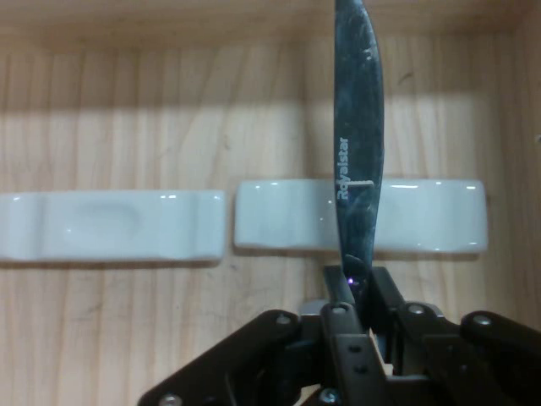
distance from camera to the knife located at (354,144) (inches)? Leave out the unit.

7.1

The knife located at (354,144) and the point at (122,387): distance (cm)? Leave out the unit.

15.6

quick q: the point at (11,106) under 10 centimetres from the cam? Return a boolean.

false

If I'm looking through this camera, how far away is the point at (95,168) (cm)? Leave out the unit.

26.1

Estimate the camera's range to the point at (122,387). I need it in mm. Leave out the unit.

239

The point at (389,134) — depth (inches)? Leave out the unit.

9.9

